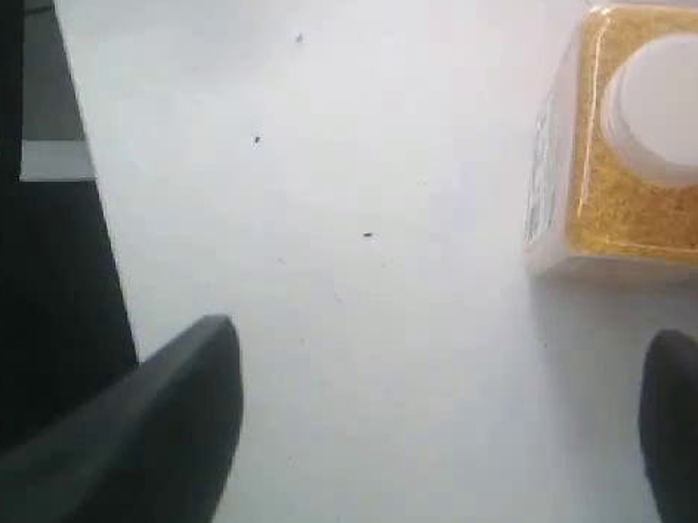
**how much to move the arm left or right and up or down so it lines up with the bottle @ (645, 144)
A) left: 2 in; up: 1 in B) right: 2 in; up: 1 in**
B

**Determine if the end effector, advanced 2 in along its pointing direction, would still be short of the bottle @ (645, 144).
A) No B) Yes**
B

